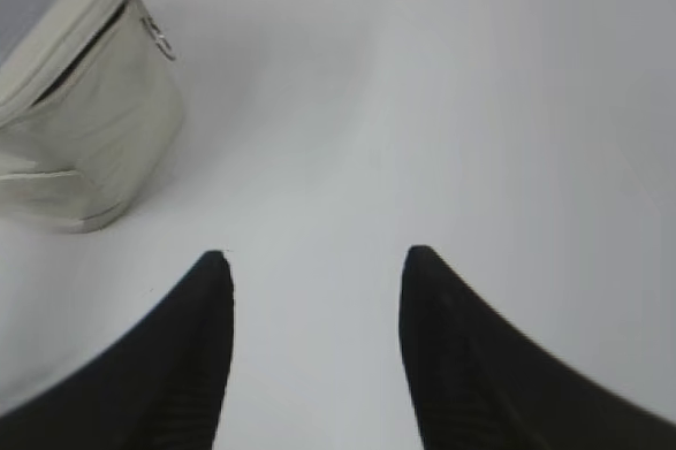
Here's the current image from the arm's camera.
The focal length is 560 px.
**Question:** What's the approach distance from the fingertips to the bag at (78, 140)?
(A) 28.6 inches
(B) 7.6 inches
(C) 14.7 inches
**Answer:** (B) 7.6 inches

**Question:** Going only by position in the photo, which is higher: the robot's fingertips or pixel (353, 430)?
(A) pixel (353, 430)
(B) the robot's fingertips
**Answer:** (B) the robot's fingertips

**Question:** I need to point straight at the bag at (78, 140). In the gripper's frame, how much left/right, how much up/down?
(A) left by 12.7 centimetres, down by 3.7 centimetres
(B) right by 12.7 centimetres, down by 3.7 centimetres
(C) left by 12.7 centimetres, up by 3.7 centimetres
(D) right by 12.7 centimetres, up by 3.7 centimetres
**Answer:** (A) left by 12.7 centimetres, down by 3.7 centimetres

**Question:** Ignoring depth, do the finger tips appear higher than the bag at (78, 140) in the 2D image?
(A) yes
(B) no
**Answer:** (B) no

